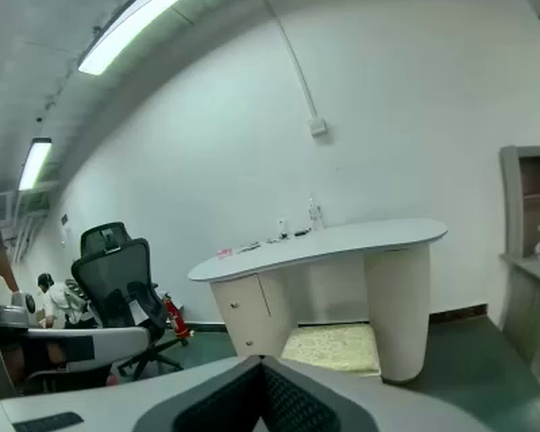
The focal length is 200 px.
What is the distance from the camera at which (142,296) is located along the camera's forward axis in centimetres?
113.7

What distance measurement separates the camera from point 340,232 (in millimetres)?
962

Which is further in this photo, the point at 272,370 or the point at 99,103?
the point at 99,103

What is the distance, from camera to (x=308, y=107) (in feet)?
3.786

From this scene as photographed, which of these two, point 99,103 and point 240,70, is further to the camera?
point 99,103

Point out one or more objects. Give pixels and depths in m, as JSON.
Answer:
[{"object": "stool", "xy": [335, 347], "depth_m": 0.601}]

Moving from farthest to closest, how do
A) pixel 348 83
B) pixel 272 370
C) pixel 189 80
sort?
pixel 189 80
pixel 348 83
pixel 272 370

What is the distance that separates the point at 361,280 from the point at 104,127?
271.3cm

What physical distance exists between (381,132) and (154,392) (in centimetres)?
129.6

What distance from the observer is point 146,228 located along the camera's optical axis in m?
1.657

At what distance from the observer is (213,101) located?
133.6 cm

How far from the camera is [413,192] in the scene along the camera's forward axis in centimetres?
101.0

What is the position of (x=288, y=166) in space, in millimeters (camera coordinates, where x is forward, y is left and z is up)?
(1219, -107, 292)

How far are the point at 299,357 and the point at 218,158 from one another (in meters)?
1.247

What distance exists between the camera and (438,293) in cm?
99.8

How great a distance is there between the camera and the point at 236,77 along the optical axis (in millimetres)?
1271

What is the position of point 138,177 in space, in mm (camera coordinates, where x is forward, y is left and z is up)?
(1635, 1148, 381)

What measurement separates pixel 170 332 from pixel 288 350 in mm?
1540
